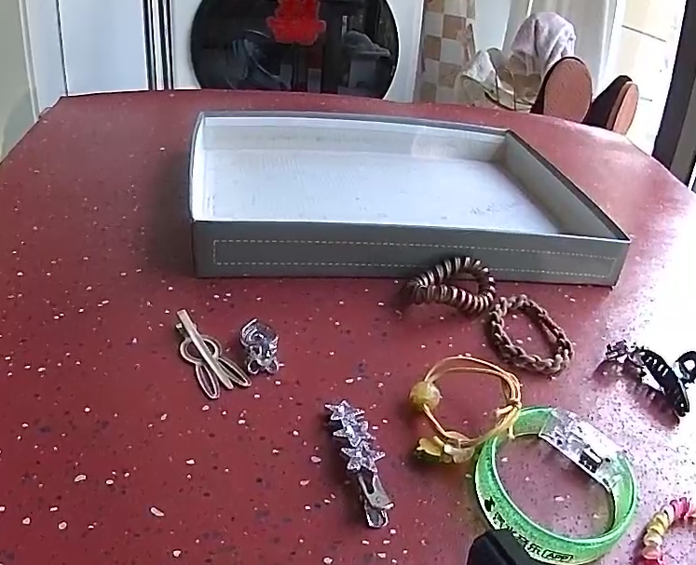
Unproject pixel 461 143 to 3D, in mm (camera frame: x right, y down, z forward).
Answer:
(111, -132, 530)

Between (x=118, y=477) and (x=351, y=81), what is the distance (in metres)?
1.317

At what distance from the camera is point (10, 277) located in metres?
0.307

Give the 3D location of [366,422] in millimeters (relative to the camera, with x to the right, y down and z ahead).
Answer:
(9, 58, 237)

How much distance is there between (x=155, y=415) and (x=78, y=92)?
1293 millimetres

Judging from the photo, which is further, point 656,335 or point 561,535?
point 656,335

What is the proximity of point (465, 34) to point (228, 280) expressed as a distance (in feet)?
4.431

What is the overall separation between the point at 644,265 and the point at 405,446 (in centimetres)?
29.8

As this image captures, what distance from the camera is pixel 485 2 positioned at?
1.430 m

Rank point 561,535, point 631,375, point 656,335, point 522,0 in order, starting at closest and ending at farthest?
point 561,535
point 631,375
point 656,335
point 522,0

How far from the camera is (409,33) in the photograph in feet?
4.413

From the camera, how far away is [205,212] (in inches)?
15.18

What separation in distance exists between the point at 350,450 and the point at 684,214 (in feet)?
1.674

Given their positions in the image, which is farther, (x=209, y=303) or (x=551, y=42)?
(x=551, y=42)

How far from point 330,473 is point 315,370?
0.061 meters

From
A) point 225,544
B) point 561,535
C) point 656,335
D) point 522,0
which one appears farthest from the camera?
point 522,0

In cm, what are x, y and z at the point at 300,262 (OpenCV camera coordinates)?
(-2.7, -1.2, 32.7)

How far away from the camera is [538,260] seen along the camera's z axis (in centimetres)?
35.8

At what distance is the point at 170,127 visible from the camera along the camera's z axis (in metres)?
0.542

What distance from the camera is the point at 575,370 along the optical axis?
0.299m

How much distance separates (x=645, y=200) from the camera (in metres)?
0.552

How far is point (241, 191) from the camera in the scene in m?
0.418
